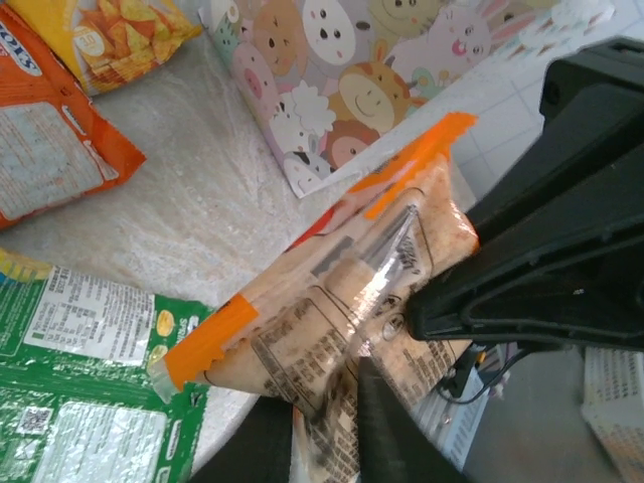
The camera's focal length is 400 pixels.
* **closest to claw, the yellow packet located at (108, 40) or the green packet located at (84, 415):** green packet
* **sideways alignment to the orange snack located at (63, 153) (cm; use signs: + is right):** -16.0
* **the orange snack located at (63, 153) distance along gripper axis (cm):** 16.8
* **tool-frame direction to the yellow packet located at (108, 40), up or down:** up
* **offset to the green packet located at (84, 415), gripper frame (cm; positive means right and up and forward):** [-12.5, -9.9, 6.8]
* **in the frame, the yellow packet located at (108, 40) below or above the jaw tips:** above
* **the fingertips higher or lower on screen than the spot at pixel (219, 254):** lower
